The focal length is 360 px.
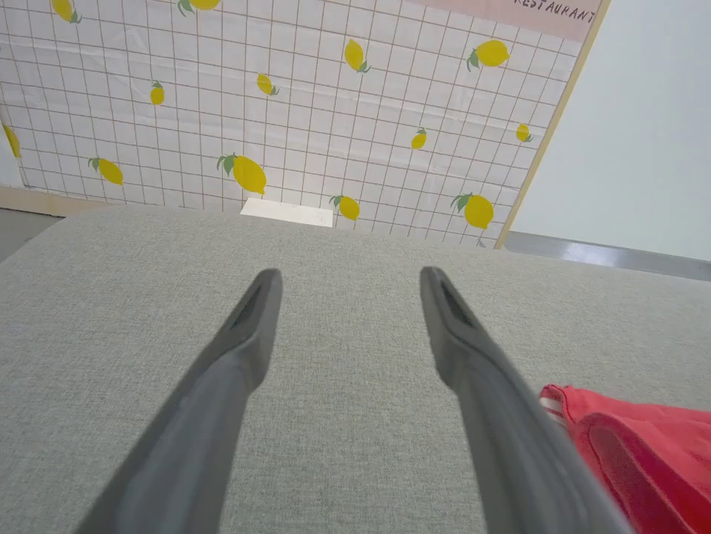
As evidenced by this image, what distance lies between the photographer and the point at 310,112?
0.79m

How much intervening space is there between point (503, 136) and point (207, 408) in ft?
3.02

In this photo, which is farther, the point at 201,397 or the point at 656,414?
the point at 656,414

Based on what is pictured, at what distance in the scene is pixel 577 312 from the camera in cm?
34.5

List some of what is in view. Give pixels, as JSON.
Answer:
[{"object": "garment", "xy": [679, 460]}]

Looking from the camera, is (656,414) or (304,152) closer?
(656,414)

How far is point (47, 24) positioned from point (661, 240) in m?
1.81

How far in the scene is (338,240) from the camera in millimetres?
389

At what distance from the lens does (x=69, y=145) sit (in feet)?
2.64

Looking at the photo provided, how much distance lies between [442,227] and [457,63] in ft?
1.29

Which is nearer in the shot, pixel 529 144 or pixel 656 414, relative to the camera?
pixel 656 414

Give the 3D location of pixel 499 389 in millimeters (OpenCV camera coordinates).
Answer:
(27, 23, 70)

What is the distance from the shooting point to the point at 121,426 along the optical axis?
18.6 centimetres

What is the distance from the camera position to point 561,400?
234 millimetres

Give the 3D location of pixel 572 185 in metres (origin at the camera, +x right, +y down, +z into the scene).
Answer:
(0.655, -0.250, 1.102)

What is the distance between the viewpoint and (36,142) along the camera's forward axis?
2.612 ft

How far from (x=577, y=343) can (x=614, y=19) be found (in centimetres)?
96.7

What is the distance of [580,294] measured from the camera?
381 mm
